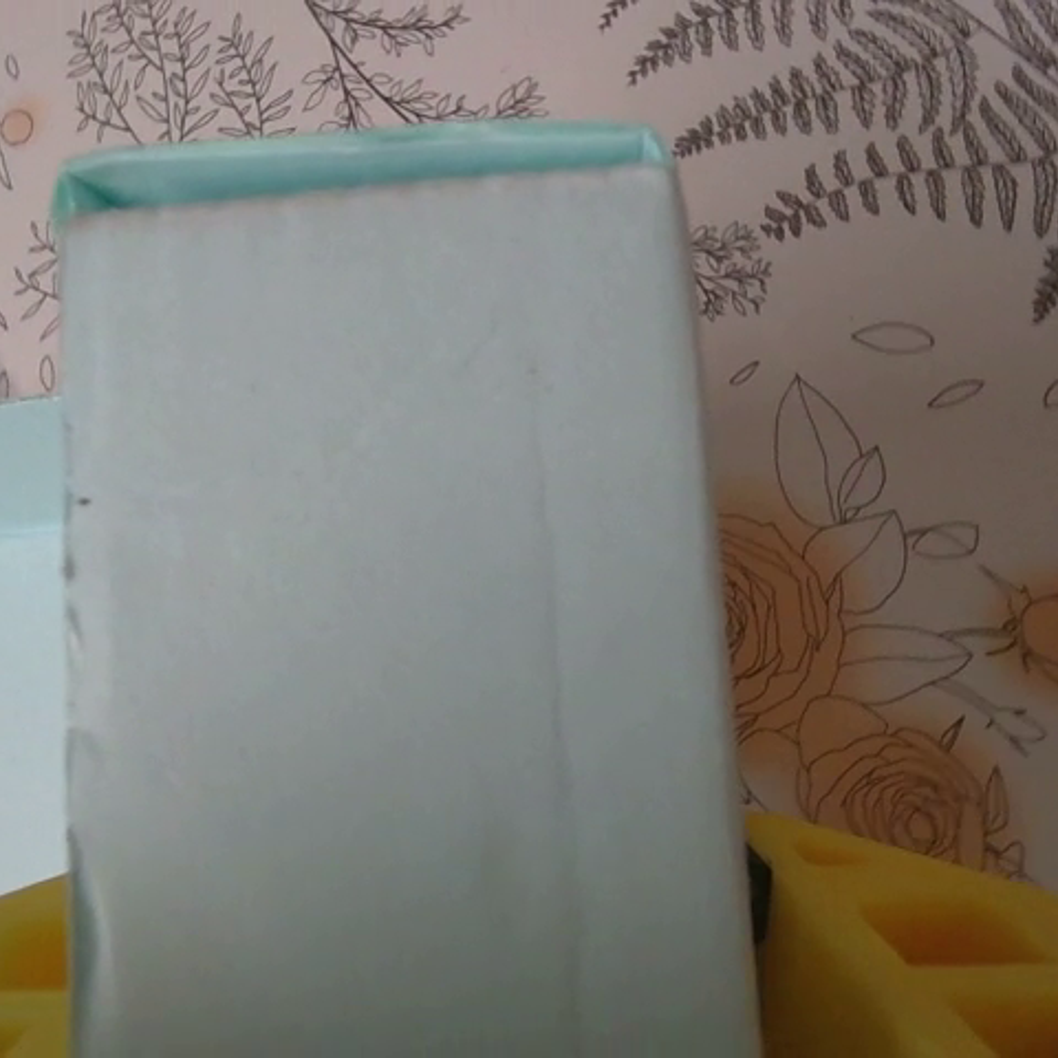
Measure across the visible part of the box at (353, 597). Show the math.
Physical span ~ 3.9 cm
Edges: (68, 605), (716, 588)
Apparent span = sqrt((716 - 68)**2 + (605 - 588)**2) = 648 px
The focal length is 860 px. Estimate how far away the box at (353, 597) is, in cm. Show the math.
Distance from the camera = focal length * physical span / apparent span = 860 * 3.9 / 648 = 5.2 cm
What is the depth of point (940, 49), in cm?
14.6
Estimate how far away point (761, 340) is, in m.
0.148
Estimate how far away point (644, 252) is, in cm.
5.4
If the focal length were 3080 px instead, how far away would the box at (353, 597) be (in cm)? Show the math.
Distance from the camera = focal length * physical span / apparent span = 3080 * 3.9 / 648 = 18.5 cm
